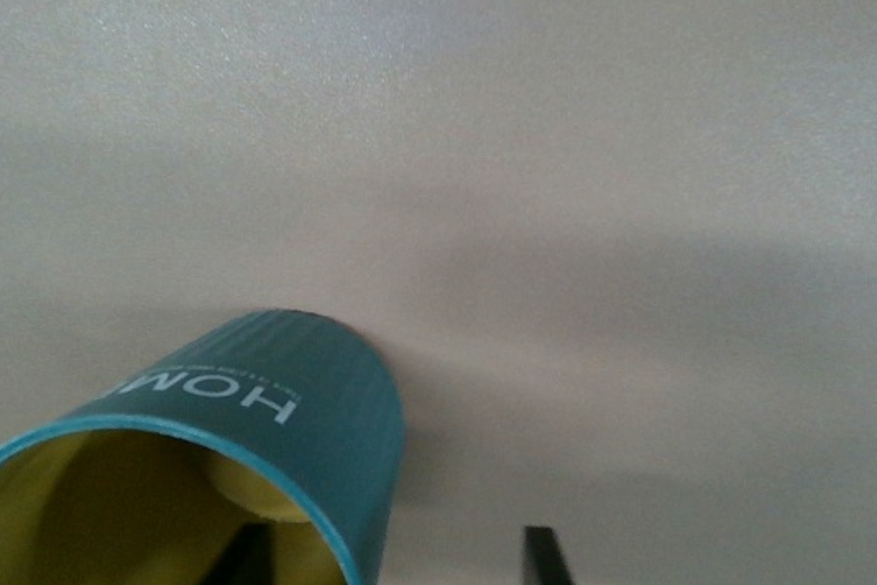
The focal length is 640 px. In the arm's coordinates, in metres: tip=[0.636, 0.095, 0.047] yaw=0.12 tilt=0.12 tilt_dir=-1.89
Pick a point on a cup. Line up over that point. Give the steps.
Cup: pixel (102, 511)
Going straight down, the gripper lands at: (417, 470)
Offset right in the picture ≈ -0.077 m
Offset up in the picture ≈ 0.012 m (as if seen from straight overhead; perspective puts the point's pixel below the landing spot)
Picture right, in the arm's axes = (cos(yaw), sin(yaw)) = (cos(0.12), sin(0.12)) = (0.993, 0.120)
Picture up, in the arm's axes = (-sin(yaw), cos(yaw)) = (-0.120, 0.993)
Move = offset right × picture right + offset up × picture up = -0.077 × (0.993, 0.120) + 0.012 × (-0.120, 0.993) = (-0.078, 0.003) m
Goal = tip + move = (0.636, 0.095) + (-0.078, 0.003) = (0.558, 0.098) m
Distance to move = √((-0.078)² + 0.003²) = 0.078 m
Lined up before the move (within 0.02 m)? 0.078 ≥ 0.02, so no
